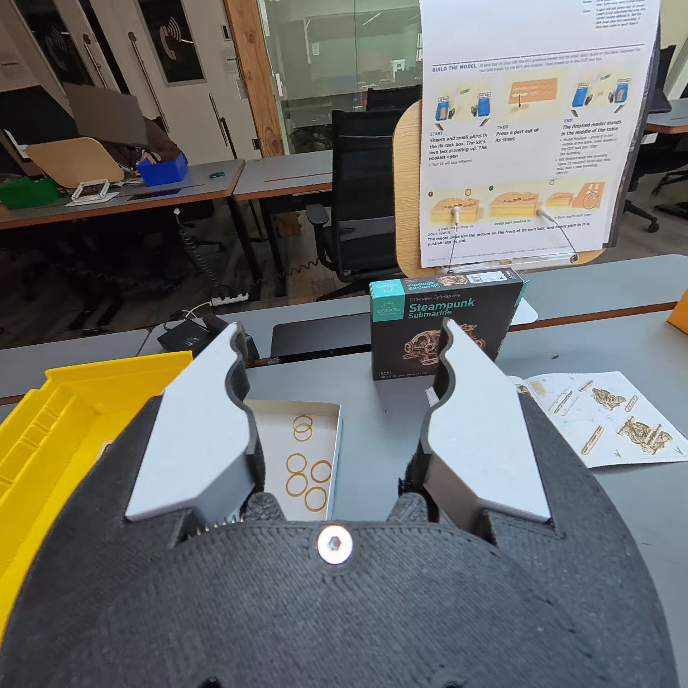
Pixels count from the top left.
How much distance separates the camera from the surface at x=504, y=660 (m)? Depth: 0.039 m.
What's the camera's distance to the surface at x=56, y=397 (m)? Somewhere near 0.417 m.
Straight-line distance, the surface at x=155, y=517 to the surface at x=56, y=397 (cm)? Around 52.2 cm, point to point.
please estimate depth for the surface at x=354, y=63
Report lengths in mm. Estimated at 3249 mm.
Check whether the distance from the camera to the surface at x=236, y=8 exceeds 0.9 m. Yep.
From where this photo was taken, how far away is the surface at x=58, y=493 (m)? It's 0.387 m away.
